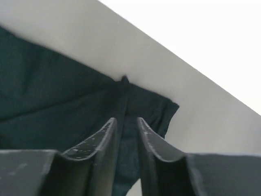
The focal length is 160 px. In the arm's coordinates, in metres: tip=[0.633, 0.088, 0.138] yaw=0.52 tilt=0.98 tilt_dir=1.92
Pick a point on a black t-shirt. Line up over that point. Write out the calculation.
Black t-shirt: pixel (49, 90)
Going straight down, the gripper lands at: (110, 117)
Offset right in the picture ≈ -0.088 m
Offset up in the picture ≈ 0.038 m
Picture right, in the arm's axes = (cos(yaw), sin(yaw)) = (cos(0.52), sin(0.52)) = (0.868, 0.497)
Picture up, in the arm's axes = (-sin(yaw), cos(yaw)) = (-0.497, 0.868)
Move = offset right × picture right + offset up × picture up = -0.088 × (0.868, 0.497) + 0.038 × (-0.497, 0.868) = (-0.095, -0.011) m
Target = tip + move = (0.633, 0.088) + (-0.095, -0.011) = (0.538, 0.077) m
Length of the move = √((-0.095)² + (-0.011)²) = 0.096 m
Lined up before the move (within 0.02 m)? 0.096 ≥ 0.02, so no
